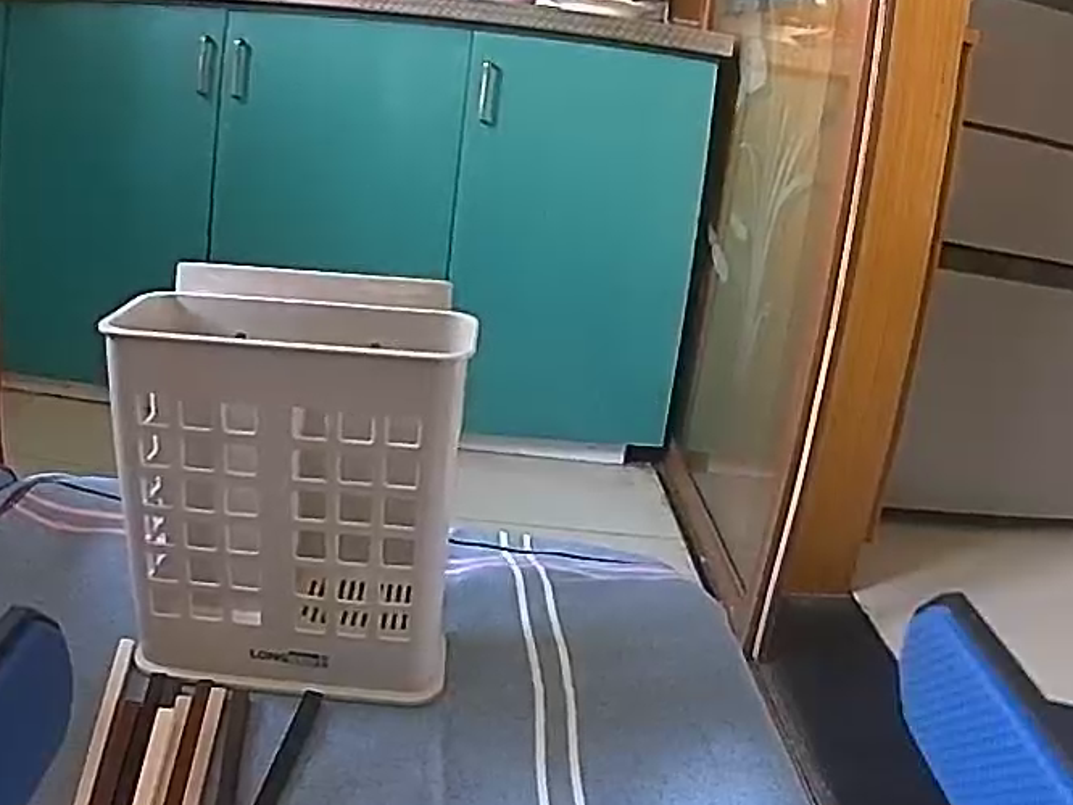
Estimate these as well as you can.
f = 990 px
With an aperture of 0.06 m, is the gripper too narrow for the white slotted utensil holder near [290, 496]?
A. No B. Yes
B
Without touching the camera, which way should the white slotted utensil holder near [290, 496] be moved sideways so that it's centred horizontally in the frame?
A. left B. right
B
